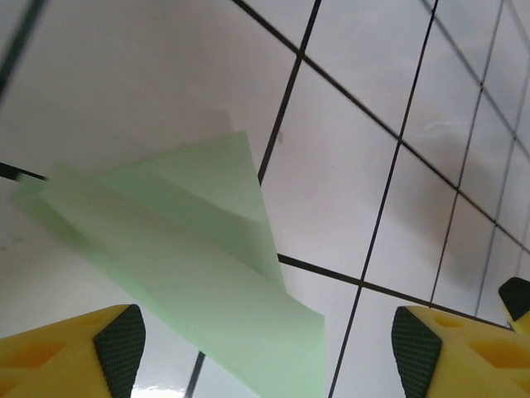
> Please report the distance between the fingertips and the pale green paper plane @ (190, 249).
a: 0.06 metres
b: 0.10 metres
a: 0.06 metres
